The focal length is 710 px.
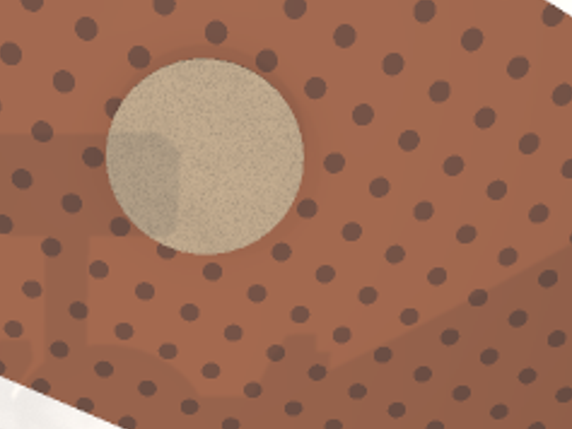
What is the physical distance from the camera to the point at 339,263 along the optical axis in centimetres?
33.0

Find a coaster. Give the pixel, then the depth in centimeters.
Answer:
(203, 155), 30.6 centimeters

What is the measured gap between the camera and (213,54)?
11.75 inches

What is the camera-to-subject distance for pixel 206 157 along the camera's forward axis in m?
0.307

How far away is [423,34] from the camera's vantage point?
30.4 centimetres

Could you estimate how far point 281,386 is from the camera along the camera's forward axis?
0.347 metres
